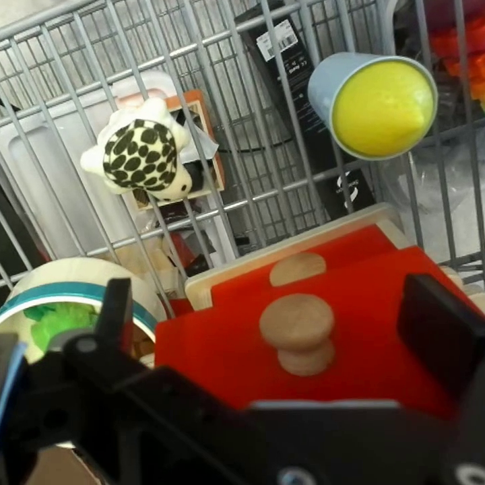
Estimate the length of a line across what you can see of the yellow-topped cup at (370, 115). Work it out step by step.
True size ≈ 4.7 cm
Opposite edges: (367, 159), (375, 55)
Size in pixels = √((375 - 367)² + (159 - 55)²) = 104 px
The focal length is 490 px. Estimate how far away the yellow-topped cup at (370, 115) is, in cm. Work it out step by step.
Depth = focal length · true size / size in pixels = 490 · 4.7 / 104 = 22.1 cm
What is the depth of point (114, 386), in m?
0.10
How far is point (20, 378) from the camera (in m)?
0.10
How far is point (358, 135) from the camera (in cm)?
23.1
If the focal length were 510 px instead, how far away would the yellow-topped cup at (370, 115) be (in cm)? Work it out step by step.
Depth = focal length · true size / size in pixels = 510 · 4.7 / 104 = 23.0 cm
